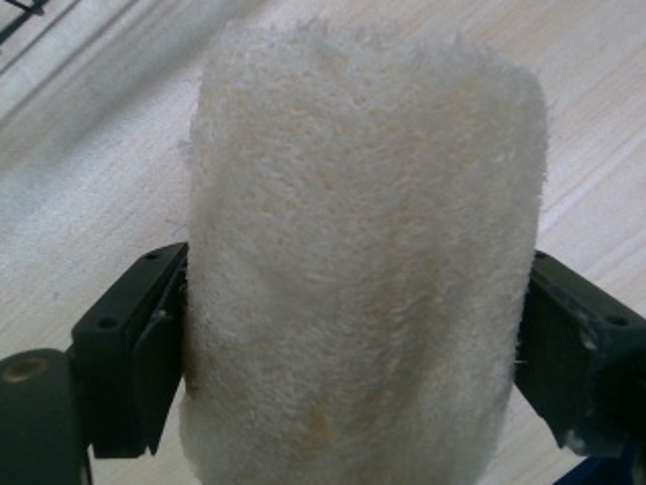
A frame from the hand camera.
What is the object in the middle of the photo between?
It is between the two black jaws of the gripper.
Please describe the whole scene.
A fuzzy, cream-coloured object with a rounded block shape fills the middle of the view, with a black gripper jaw on either side of it. Behind it is a pale surface with a wood-like grain. A bit of something thin and dark shows in the top left corner.
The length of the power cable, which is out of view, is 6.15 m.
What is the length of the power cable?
The power cable is 6.15 m long.
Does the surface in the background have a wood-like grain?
Yes, the pale surface has a wood-like grain.
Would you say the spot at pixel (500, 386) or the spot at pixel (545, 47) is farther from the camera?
the spot at pixel (545, 47)
